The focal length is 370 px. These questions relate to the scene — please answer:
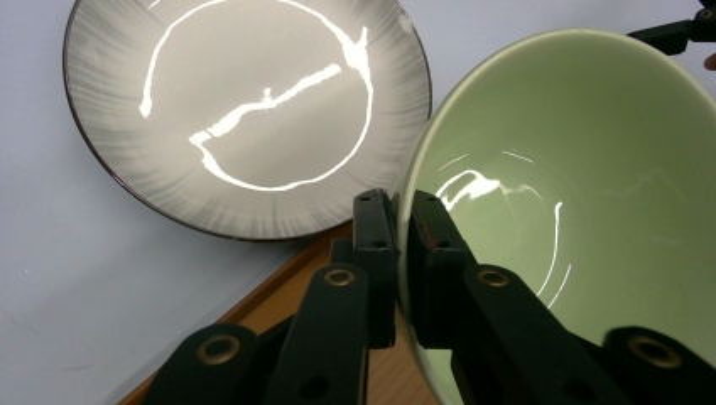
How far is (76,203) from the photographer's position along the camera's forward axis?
0.180m

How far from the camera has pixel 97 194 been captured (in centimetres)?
18.3

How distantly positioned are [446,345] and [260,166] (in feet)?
0.494

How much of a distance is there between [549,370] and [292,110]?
0.192m

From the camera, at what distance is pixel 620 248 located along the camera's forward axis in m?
0.156

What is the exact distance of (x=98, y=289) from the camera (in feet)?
0.574

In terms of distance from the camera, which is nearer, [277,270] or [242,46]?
[277,270]

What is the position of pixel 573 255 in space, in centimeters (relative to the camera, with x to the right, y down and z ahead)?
(9.8, 2.4, 16.6)

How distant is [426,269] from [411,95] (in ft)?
0.534

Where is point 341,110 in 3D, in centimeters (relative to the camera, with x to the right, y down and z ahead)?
(-1.0, -5.6, 22.1)

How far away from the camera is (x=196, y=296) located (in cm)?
18.6

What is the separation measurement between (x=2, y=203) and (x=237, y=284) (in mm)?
114

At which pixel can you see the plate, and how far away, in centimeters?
(245, 108), 20.6 centimeters

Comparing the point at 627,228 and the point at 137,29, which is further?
the point at 137,29

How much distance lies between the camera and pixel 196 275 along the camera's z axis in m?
0.188

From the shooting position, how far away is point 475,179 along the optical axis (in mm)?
162

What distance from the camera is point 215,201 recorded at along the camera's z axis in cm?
18.6

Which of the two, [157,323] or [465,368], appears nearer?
[465,368]
